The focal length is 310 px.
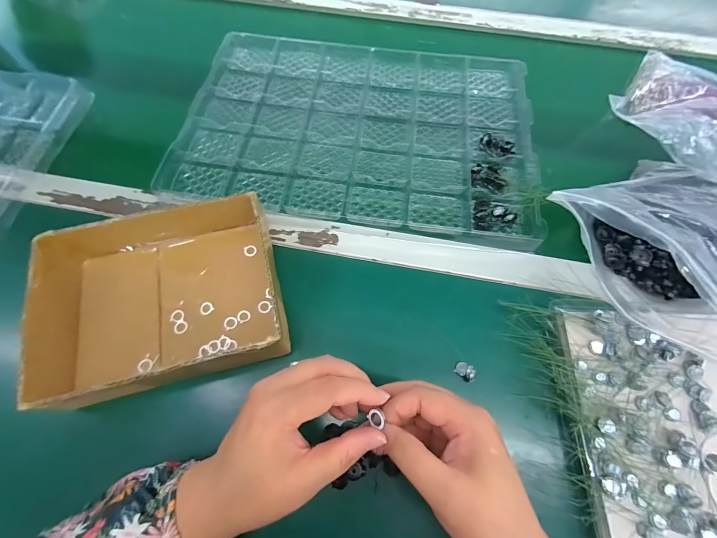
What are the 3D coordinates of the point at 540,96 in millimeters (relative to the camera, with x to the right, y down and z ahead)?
(310, -293, 531)

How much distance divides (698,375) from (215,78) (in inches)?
25.59

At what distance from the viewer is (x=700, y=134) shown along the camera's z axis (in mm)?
397

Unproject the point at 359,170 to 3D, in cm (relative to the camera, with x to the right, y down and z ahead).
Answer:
(0.1, -12.5, 39.7)

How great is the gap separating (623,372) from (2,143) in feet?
2.50

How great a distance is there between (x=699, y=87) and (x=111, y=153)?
85.6 cm

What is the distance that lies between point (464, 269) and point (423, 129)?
21.3 centimetres

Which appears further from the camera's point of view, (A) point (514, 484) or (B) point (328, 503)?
(B) point (328, 503)

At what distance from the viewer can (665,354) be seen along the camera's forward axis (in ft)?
0.93

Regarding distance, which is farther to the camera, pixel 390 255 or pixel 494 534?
pixel 390 255

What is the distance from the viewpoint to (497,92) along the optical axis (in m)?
0.46

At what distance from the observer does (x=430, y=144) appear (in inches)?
16.45

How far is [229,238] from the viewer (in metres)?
0.35

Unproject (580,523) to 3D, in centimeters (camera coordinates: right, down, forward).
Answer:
(17.8, 20.4, 25.2)

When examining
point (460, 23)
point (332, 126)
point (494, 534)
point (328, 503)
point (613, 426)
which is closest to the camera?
point (494, 534)

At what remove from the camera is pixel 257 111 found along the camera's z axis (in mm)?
436

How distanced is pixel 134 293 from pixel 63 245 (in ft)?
0.25

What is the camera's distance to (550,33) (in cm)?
51.4

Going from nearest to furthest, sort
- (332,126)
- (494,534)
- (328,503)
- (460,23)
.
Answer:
(494,534) → (328,503) → (332,126) → (460,23)

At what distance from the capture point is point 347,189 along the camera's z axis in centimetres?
38.3

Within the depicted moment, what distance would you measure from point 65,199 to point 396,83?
0.46 meters

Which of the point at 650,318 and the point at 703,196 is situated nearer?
the point at 650,318

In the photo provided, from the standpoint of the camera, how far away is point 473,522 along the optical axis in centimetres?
16.7
